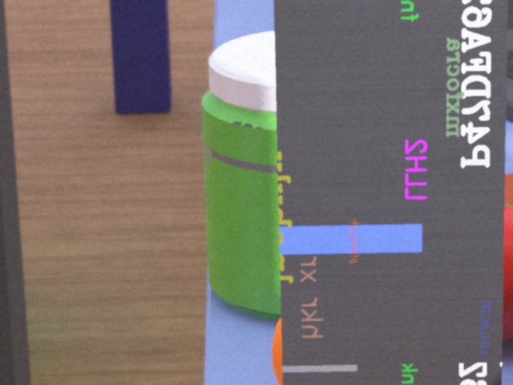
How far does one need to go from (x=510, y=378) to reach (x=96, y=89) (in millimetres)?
3382

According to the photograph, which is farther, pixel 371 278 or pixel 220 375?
pixel 220 375

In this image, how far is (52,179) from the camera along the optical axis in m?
3.676

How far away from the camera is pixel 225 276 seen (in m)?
0.894

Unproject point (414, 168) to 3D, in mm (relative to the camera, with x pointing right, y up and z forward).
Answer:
(50, 8, 661)

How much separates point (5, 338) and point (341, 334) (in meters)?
1.910

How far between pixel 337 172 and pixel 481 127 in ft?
0.156

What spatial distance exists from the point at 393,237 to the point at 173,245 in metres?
2.697

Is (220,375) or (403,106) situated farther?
(220,375)

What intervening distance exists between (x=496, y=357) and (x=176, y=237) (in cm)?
271.8

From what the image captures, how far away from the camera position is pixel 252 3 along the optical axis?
1.386 m

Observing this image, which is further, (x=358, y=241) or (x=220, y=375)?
(x=220, y=375)

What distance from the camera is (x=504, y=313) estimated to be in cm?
83.4

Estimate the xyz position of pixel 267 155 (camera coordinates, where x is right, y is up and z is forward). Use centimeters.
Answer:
(0.4, 1.5, 85.9)

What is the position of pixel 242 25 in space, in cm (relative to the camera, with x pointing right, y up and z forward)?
(-0.9, 10.7, 133.6)

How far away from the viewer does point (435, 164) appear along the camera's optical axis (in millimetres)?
660

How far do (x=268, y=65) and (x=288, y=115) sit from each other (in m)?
0.218

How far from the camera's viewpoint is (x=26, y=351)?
8.894 feet

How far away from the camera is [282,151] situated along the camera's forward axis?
0.659m

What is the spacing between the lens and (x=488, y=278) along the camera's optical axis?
2.208 feet

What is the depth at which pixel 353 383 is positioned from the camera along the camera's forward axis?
687 millimetres
